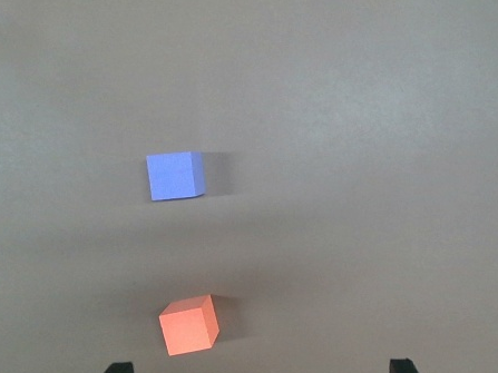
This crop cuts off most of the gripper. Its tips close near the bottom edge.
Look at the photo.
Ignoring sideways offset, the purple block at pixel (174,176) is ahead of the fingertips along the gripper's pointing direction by 42 cm.
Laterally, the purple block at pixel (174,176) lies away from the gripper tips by 14 cm left.
